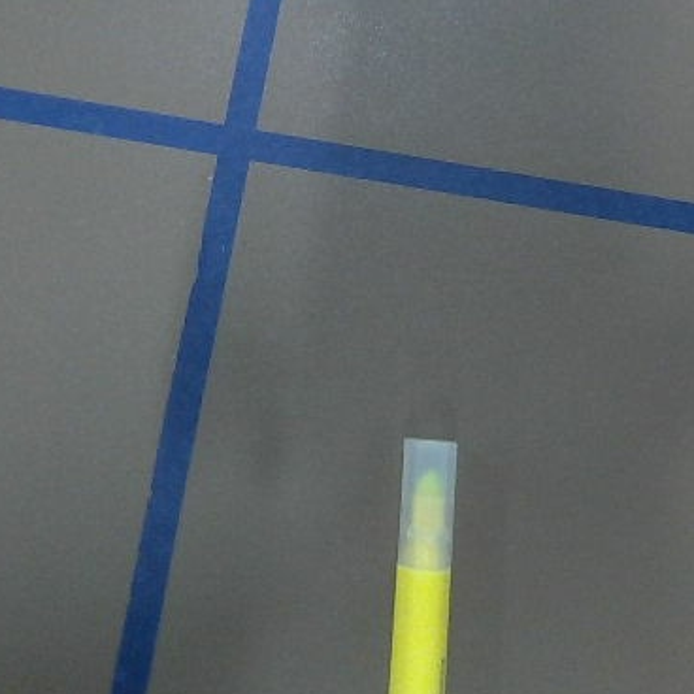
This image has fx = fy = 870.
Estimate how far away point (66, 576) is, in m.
0.249
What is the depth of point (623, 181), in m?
0.278
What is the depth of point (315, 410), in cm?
26.1
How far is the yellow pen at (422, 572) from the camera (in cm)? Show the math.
True size ≈ 1.5 cm
Edges: (396, 571), (449, 574)
Size in the image = sqrt((449 - 396)^2 + (574 - 571)^2) = 53 px
Distance from the camera = focal length * true size / size in the image = 870 * 1.5 / 53 = 24.6 cm
